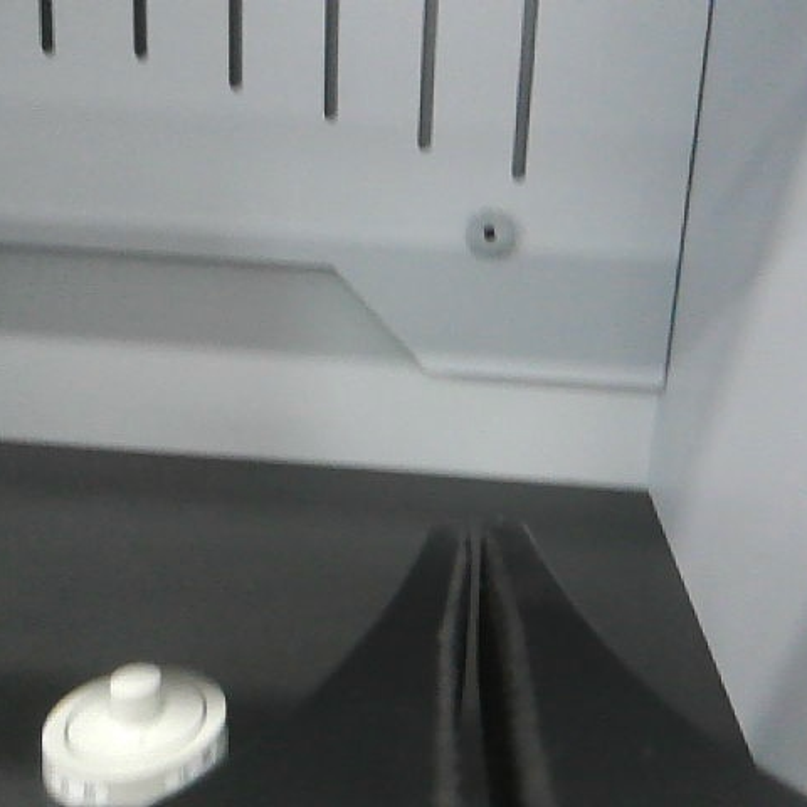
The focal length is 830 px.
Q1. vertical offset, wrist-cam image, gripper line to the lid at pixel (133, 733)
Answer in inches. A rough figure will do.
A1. 9 down

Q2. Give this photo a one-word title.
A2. Workspace

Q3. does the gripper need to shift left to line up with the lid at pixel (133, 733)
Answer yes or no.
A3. Yes.

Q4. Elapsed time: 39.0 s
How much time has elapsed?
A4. The elapsed time is 39.0 s.

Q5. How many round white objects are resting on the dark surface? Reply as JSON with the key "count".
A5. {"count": 1}

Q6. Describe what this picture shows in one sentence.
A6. A round white object with a raised knob sits on a dark surface near a dark gripper, in front of a pale panel with vertical slots.

